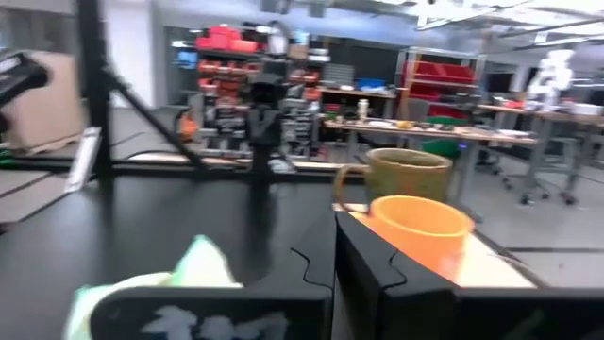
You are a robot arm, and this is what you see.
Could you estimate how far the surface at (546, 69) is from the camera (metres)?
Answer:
2.75 m from the camera.
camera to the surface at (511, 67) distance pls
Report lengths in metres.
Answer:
Looks like 4.45 m.
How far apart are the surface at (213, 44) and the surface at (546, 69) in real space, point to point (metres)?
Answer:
Best guess: 2.93 m.
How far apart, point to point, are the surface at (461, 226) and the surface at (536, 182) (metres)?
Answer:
Roughly 3.88 m in a straight line.
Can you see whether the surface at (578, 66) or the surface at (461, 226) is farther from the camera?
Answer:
The surface at (578, 66).
